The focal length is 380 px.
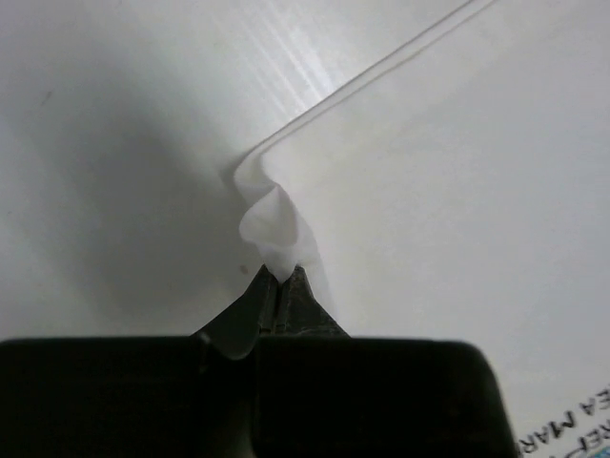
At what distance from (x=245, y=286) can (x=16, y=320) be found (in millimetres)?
112

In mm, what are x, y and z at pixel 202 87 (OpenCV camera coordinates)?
(-42, -63, 163)

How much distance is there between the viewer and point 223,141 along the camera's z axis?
6.75 inches

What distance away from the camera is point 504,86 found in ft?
0.612

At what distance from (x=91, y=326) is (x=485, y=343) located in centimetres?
23.3

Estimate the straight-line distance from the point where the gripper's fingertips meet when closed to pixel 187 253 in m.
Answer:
0.061

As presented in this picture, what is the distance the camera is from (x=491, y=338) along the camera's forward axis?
239 mm

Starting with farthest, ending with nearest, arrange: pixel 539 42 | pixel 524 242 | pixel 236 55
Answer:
1. pixel 524 242
2. pixel 539 42
3. pixel 236 55

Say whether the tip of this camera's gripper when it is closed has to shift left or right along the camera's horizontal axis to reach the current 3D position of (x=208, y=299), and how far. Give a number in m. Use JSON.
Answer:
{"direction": "left", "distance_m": 0.041}

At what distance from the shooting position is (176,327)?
19.7 cm

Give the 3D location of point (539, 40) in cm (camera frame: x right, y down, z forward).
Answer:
(11.9, -9.5, 18.2)

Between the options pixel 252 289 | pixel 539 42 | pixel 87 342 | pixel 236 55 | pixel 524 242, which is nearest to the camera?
pixel 87 342

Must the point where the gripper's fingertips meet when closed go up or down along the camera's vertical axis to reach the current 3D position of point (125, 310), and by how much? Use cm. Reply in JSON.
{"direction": "down", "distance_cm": 2.3}

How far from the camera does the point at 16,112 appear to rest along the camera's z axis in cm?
15.3

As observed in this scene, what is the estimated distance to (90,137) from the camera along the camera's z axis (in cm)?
16.1

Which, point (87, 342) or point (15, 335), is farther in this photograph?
point (15, 335)

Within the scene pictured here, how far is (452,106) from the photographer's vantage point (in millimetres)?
185

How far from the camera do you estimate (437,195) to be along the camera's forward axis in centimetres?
19.9

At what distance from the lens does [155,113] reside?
0.163 metres

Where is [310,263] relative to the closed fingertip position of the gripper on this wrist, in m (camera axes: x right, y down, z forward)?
(0.012, 0.000, 0.046)

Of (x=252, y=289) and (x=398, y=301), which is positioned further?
(x=398, y=301)

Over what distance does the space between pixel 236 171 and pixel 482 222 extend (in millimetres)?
139

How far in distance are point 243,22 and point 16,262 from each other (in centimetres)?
15.0

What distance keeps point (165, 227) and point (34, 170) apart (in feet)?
0.196

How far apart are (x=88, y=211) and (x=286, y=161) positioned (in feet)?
0.310

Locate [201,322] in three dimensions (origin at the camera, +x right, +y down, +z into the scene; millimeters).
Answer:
(-51, 48, 199)

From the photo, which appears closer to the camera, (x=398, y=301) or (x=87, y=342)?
(x=87, y=342)
